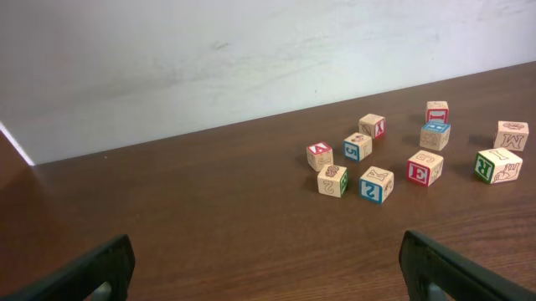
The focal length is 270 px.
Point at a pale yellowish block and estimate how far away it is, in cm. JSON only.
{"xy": [497, 164], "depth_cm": 31.1}
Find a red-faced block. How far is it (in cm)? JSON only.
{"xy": [425, 170], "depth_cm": 33.6}
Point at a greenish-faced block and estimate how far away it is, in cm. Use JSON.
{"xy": [332, 181], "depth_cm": 35.0}
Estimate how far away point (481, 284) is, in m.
0.061
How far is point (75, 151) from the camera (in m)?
0.651
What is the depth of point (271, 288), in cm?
26.7
